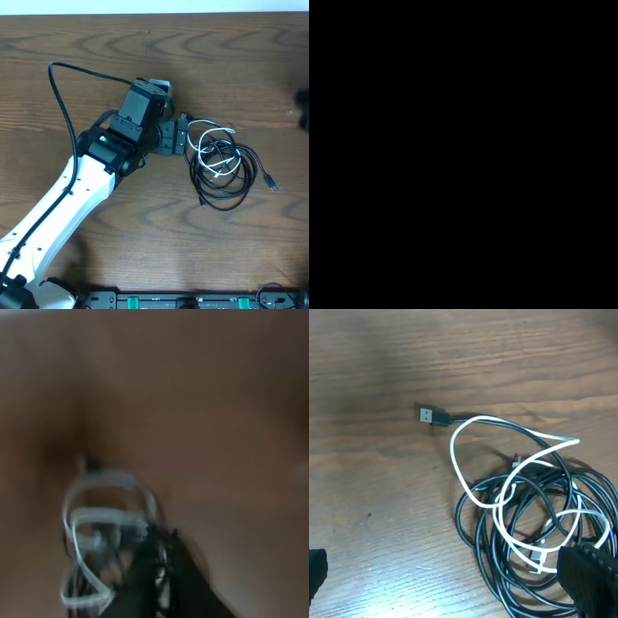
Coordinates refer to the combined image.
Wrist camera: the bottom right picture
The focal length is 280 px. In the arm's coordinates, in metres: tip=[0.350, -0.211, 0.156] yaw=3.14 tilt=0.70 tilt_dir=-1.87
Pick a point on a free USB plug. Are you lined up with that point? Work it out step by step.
Free USB plug: at (427, 416)
Spot straight below the gripper: (399, 537)
Gap right in the picture ≈ 0.023 m
Gap up in the picture ≈ 0.114 m
Picture right, in the arm's axes = (cos(yaw), sin(yaw)) = (cos(3.14), sin(3.14)) = (-1.000, 0.002)
Picture up, in the arm's axes = (-sin(yaw), cos(yaw)) = (-0.002, -1.000)
Move = gap right × picture right + gap up × picture up = 0.023 × (-1.000, 0.002) + 0.114 × (-0.002, -1.000) = (-0.023, -0.114) m
Goal = tip + move = (0.350, -0.211) + (-0.023, -0.114) = (0.327, -0.325) m
Distance to move = √((-0.023)² + (-0.114)²) = 0.116 m
Lined up (within 0.02 m)? 0.116 ≥ 0.02, so no
